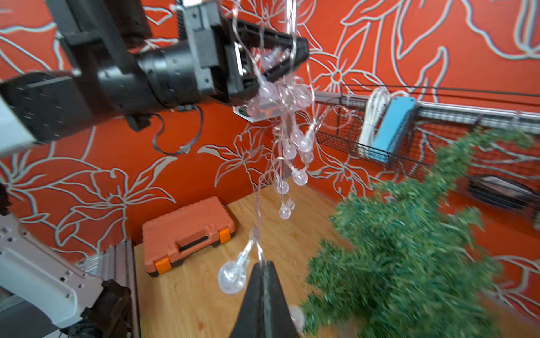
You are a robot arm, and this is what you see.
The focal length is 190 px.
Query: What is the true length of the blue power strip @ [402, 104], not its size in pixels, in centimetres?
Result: 16.0 centimetres.
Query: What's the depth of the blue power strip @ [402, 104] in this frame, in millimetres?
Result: 468 millimetres.
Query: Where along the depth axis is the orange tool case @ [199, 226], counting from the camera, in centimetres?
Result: 62.9 centimetres.
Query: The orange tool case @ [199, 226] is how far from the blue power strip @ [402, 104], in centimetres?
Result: 66.6 centimetres.
